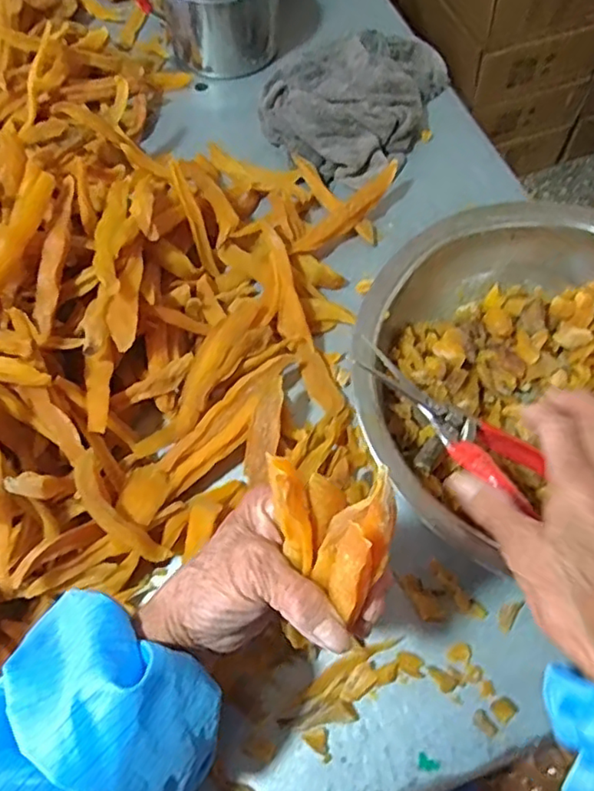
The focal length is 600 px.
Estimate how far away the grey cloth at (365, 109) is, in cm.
63.7
